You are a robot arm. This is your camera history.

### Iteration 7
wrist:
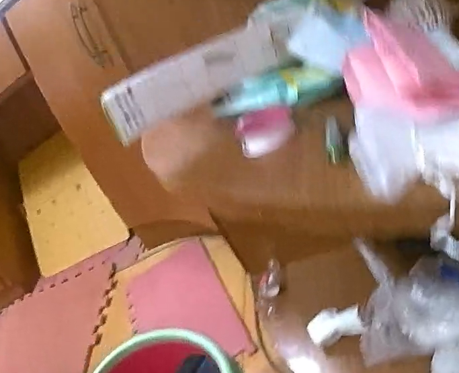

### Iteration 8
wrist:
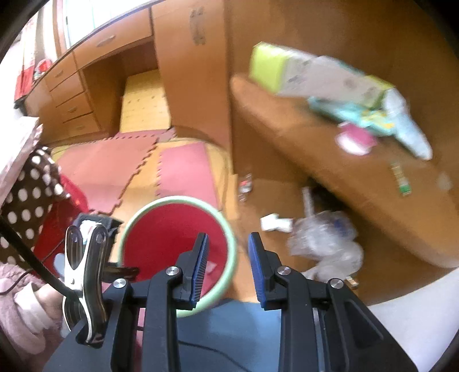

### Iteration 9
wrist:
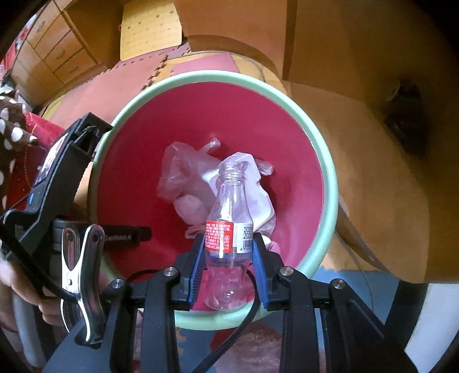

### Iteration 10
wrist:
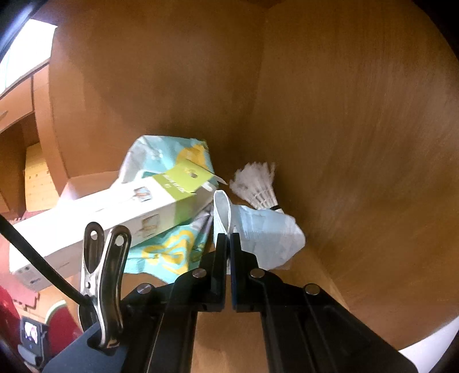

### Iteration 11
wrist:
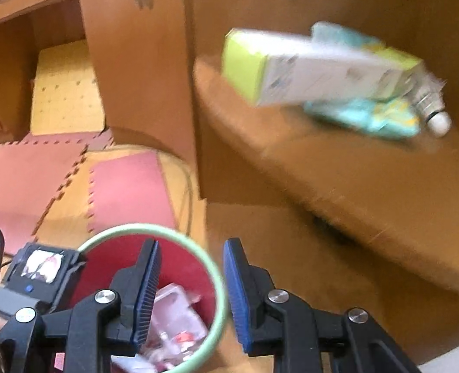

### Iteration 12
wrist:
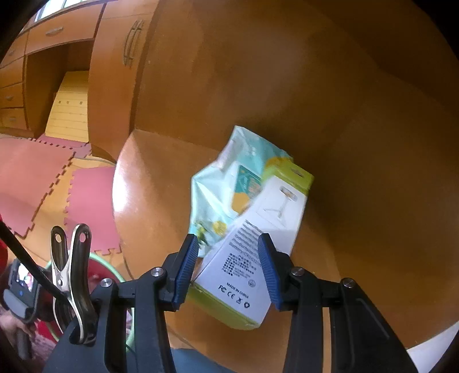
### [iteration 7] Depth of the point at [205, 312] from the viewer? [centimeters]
around 89.7 cm

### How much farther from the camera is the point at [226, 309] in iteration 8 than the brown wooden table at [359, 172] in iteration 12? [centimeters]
19.9 cm

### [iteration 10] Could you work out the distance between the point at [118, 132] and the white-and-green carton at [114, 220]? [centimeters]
around 21.1 cm

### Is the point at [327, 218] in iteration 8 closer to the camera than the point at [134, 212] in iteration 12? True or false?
false

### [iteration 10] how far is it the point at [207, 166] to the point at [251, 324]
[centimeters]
around 20.6 cm

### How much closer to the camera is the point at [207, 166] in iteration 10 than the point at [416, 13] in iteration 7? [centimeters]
7.7 cm

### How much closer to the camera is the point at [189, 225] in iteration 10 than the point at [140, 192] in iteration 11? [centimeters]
64.0 cm

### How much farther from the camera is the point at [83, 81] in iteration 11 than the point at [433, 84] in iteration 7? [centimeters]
80.7 cm

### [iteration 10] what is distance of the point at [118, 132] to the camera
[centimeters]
around 24.6 cm

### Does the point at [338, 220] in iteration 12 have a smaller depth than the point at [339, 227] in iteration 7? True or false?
false

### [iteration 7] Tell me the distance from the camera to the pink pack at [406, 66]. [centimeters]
around 22.5 cm

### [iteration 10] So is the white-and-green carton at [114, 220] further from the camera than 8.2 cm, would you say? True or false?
true

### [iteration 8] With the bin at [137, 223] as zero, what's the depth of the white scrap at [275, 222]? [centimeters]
around 10.0 cm

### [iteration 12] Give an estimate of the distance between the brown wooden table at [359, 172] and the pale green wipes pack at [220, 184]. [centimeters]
around 23.6 cm

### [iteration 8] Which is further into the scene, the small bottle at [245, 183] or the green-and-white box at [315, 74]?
the small bottle

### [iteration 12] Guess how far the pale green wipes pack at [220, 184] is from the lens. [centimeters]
around 23.0 cm

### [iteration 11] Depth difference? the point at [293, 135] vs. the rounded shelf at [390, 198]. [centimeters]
around 5.3 cm

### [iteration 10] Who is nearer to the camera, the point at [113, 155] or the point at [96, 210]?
the point at [96, 210]

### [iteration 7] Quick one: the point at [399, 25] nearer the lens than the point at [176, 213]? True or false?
true

